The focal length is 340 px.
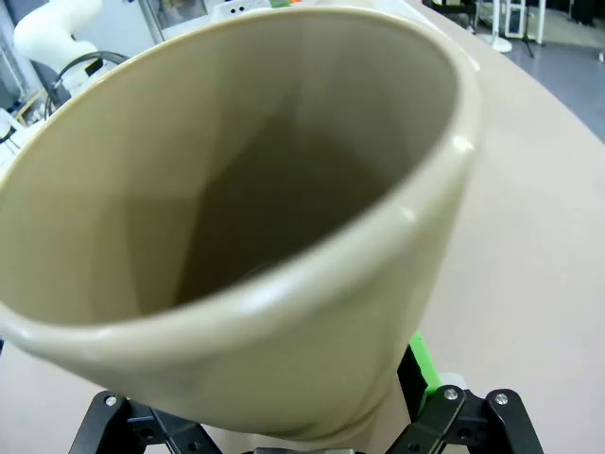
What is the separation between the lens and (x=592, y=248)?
6.96 inches

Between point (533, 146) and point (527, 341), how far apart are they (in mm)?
186

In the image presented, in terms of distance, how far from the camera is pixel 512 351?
0.154 metres

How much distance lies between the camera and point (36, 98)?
7.561 ft

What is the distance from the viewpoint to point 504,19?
2.199 m

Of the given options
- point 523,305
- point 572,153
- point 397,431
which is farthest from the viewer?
point 572,153

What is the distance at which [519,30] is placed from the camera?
2.247 metres

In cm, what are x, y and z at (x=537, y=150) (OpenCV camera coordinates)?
(20.4, -7.6, 24.4)

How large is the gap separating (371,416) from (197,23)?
432.7 centimetres

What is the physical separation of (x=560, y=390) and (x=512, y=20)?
3.390 metres

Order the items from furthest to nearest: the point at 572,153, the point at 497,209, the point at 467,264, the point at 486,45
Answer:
the point at 486,45
the point at 572,153
the point at 497,209
the point at 467,264

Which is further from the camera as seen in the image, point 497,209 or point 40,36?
point 40,36

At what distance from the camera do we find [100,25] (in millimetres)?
2850

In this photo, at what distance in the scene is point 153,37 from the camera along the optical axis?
317.0 cm

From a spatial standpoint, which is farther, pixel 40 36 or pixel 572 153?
pixel 40 36

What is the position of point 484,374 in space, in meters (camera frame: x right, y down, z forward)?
(0.094, 0.071, 0.151)

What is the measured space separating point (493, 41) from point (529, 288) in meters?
2.974

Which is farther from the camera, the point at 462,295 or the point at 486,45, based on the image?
the point at 486,45

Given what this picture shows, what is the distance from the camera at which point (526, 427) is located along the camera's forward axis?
0.069m

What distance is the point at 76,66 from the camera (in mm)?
571

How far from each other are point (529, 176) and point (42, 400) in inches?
16.26

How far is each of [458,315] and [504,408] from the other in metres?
0.102

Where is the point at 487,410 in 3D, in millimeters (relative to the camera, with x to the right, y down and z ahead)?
(53, 50, 81)
